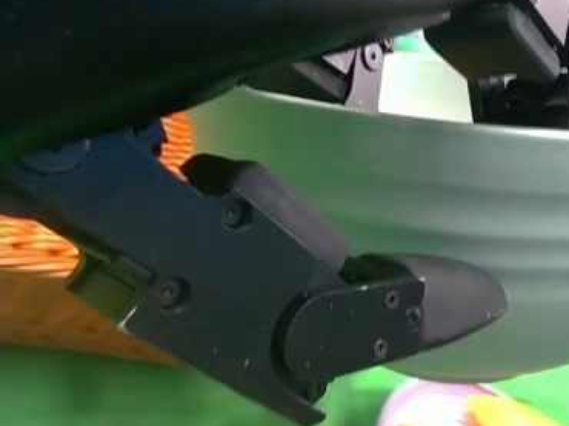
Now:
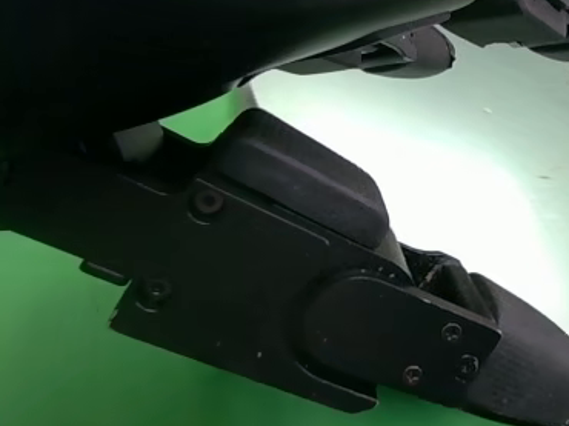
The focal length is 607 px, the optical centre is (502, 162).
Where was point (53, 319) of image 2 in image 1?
out of view
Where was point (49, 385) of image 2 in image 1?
out of view
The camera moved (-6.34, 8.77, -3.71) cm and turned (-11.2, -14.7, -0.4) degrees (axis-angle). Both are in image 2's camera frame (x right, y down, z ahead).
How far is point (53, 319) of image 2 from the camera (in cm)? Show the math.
Match in image 1: out of view, so can't triangulate
Depth ≈ 19.5 cm
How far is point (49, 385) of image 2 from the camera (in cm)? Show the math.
Match in image 1: out of view, so can't triangulate
Depth ≈ 18.1 cm
